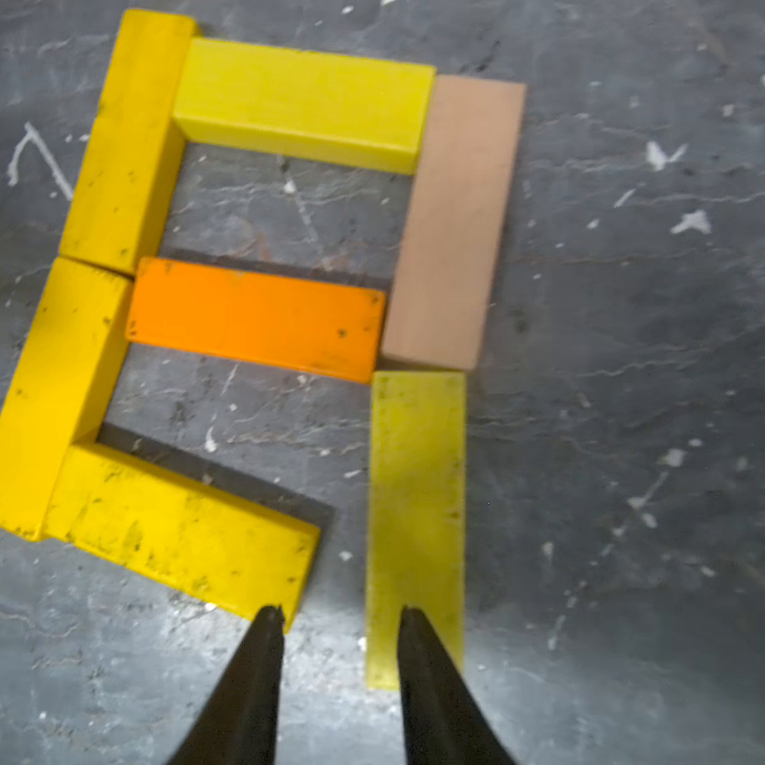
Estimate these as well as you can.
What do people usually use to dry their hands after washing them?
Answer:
a towel
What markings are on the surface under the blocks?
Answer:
white specks, scratches and fine lines
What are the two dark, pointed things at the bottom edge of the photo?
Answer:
the gripper's fingers
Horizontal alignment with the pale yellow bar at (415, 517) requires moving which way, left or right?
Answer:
right
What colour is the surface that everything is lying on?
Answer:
dark grey
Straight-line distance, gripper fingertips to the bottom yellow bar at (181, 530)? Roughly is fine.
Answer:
about 3 inches
